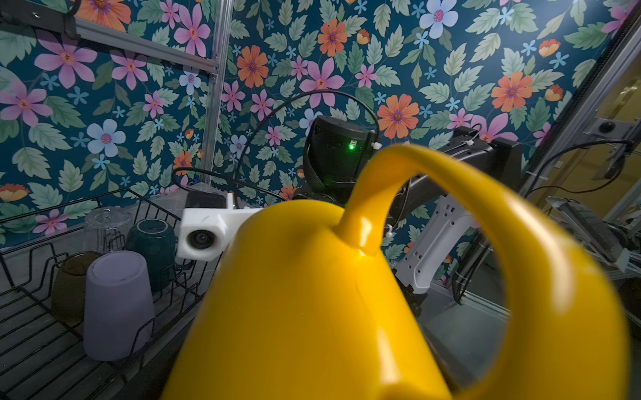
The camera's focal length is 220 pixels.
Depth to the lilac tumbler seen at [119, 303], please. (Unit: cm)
About 28.7 cm
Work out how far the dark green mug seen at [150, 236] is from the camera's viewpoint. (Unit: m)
About 0.383 m
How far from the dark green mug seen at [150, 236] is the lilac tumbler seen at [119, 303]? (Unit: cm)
About 12.0 cm
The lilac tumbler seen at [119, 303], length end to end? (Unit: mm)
About 148 mm
